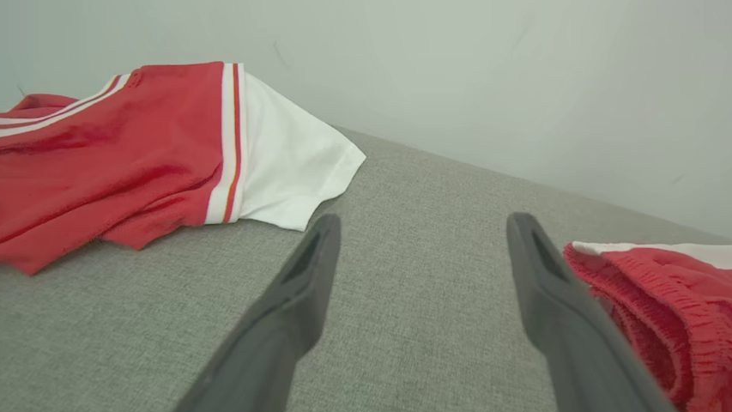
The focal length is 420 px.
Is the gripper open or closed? The gripper is open, with its two fingers apart.
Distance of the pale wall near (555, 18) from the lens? 48.3 cm.
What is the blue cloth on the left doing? It's red and white, not blue; it's lying there.
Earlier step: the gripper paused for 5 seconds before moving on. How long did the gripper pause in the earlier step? It paused for 5 seconds.
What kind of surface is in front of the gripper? It is a flat grey surface with a fabric-like texture, next to a pale wall.
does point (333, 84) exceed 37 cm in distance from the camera Yes.
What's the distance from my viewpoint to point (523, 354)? 21.6 cm.
